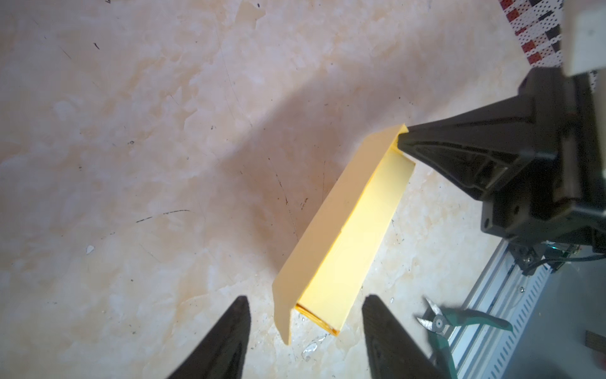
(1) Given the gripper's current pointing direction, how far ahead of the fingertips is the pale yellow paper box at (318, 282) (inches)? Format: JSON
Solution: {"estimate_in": 1.7}
